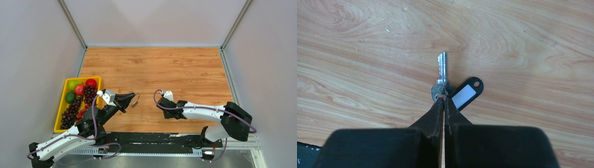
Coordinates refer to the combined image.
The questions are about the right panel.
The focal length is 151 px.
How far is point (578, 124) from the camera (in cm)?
16.9
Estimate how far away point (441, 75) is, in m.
0.148
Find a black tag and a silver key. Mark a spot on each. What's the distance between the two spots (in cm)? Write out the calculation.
Black tag: pixel (466, 93), depth ~ 15.2 cm
Silver key: pixel (442, 74), depth ~ 14.8 cm
Gap across the image ~ 3.1 cm
Depth gap = 15.2 - 14.8 = 0.4 cm
Straight-line distance = sqrt(gap across the image**2 + depth gap**2) = sqrt(3.1**2 + 0.4**2) = 3.1 cm
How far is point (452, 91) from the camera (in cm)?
15.3
